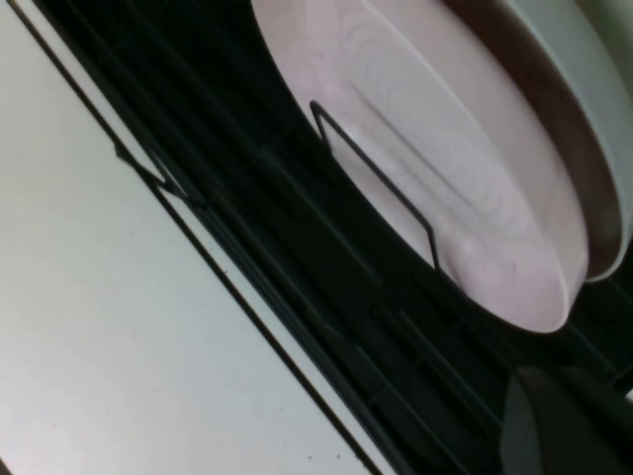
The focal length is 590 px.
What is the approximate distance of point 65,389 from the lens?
382 millimetres

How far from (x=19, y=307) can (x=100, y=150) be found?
0.116 metres

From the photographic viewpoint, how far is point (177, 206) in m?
0.382

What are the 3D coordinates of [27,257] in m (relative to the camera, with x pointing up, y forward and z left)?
(-0.009, 0.397, 0.186)

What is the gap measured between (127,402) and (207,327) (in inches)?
2.70

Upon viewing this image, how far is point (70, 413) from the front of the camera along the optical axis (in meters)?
0.379

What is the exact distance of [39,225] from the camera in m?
0.398

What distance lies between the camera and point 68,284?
0.390 m

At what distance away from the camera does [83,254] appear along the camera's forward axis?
0.391m

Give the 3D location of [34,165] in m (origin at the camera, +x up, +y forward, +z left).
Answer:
(0.053, 0.404, 0.184)

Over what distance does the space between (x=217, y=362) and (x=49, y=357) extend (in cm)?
11.1

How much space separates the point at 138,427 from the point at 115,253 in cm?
11.0

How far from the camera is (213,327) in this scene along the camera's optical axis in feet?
1.217

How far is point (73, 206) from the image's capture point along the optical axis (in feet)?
1.299

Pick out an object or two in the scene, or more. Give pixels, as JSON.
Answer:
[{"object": "pale pink plate", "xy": [445, 178]}]
